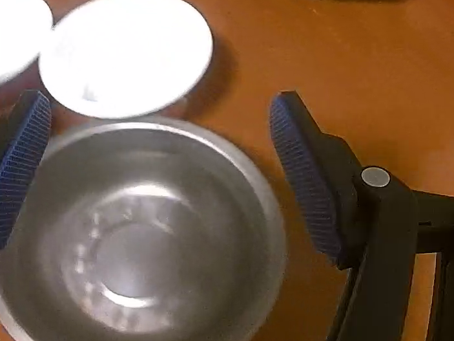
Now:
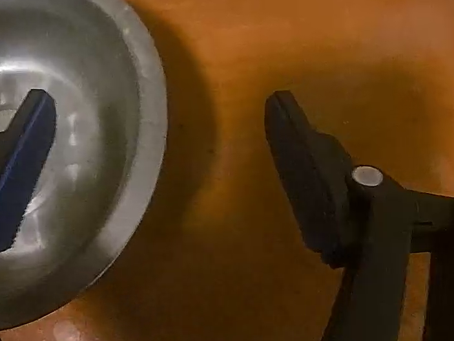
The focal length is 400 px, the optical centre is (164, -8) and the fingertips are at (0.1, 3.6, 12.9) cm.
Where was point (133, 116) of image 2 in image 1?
[258, 252]
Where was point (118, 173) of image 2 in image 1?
[240, 292]
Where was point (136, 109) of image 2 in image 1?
[262, 247]
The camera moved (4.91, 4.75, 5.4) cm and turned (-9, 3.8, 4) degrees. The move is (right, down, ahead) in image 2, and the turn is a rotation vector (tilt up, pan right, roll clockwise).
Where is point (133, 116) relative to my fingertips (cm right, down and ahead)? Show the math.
Same point in image 1: (258, 252)
Lens distortion: too large to triangulate
Depth ≈ 12.4 cm
Right of the camera ≈ -1.0 cm
Down from the camera ≈ 4.0 cm
Offset = (right, down, depth) − fingertips = (-1.0, 4.0, 12.4) − (0.1, 3.6, 12.9) = (-1.1, 0.4, -0.5) cm
If I closed now, would that point be between the fingertips? yes
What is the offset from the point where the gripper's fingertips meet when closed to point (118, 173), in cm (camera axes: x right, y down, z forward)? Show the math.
Same point in image 1: (240, 292)
Lens distortion: too large to triangulate
Depth ≈ 13.7 cm
Right of the camera ≈ -1.7 cm
Down from the camera ≈ 6.7 cm
Offset = (right, down, depth) − fingertips = (-1.7, 6.7, 13.7) − (0.1, 3.6, 12.9) = (-1.8, 3.1, 0.8) cm
If I closed now, would that point be between the fingertips? no
